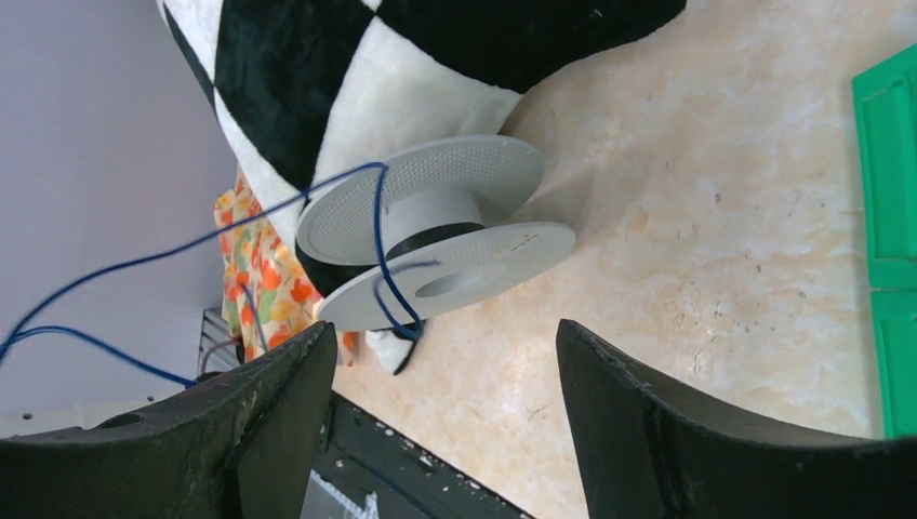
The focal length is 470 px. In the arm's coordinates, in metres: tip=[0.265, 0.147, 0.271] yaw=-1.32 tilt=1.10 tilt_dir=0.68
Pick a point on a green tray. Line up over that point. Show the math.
Green tray: at (887, 83)
Going straight down, the gripper lands at: (669, 310)
Gap right in the picture ≈ 0.125 m
Gap up in the picture ≈ 0.122 m
Picture right, in the arm's axes = (cos(yaw), sin(yaw)) = (cos(-1.32), sin(-1.32)) = (0.248, -0.969)
Picture up, in the arm's axes = (-sin(yaw), cos(yaw)) = (0.969, 0.248)
Move = gap right × picture right + gap up × picture up = 0.125 × (0.248, -0.969) + 0.122 × (0.969, 0.248) = (0.149, -0.091) m
New position = tip + move = (0.265, 0.147) + (0.149, -0.091) = (0.414, 0.056) m
Distance to move = √(0.149² + (-0.091)²) = 0.175 m
Lined up before moving (within 0.02 m)? 0.175 ≥ 0.02, so no
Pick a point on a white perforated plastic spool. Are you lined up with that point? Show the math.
White perforated plastic spool: at (497, 256)
Going straight down, the gripper lands at: (669, 310)
Gap right in the picture ≈ -0.082 m
Gap up in the picture ≈ 0.038 m
Picture right, in the arm's axes = (cos(yaw), sin(yaw)) = (cos(-1.32), sin(-1.32)) = (0.248, -0.969)
Picture up, in the arm's axes = (-sin(yaw), cos(yaw)) = (0.969, 0.248)
Move = gap right × picture right + gap up × picture up = -0.082 × (0.248, -0.969) + 0.038 × (0.969, 0.248) = (0.016, 0.089) m
New position = tip + move = (0.265, 0.147) + (0.016, 0.089) = (0.281, 0.236) m
Distance to move = √(0.016² + 0.089²) = 0.090 m
Lined up (within 0.02 m)? 0.090 ≥ 0.02, so no
